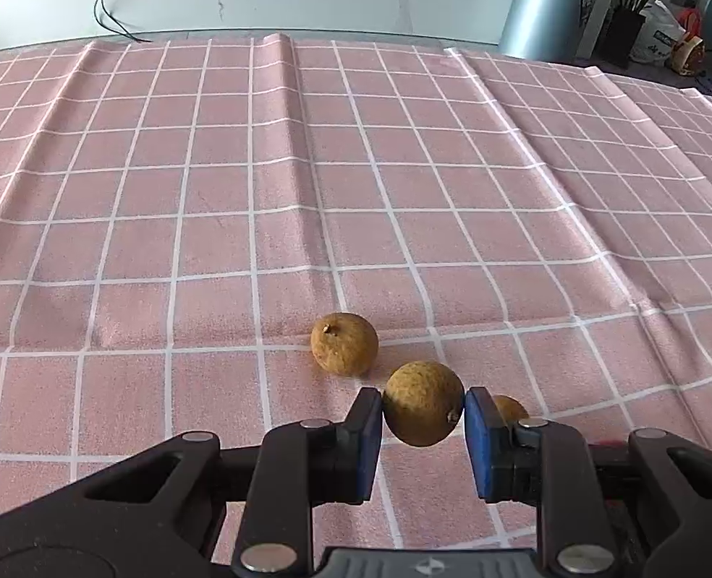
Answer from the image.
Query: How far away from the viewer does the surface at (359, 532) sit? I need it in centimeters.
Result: 17.3 cm, roughly.
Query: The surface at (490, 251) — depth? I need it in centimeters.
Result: 28.0 cm from the camera.
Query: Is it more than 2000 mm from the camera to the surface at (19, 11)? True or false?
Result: false
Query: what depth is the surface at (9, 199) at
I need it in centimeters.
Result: Close to 26.2 cm.
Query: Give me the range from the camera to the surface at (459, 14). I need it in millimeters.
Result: It's about 1516 mm away.
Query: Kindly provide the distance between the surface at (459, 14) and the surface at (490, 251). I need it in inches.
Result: The distance is about 59.6 in.
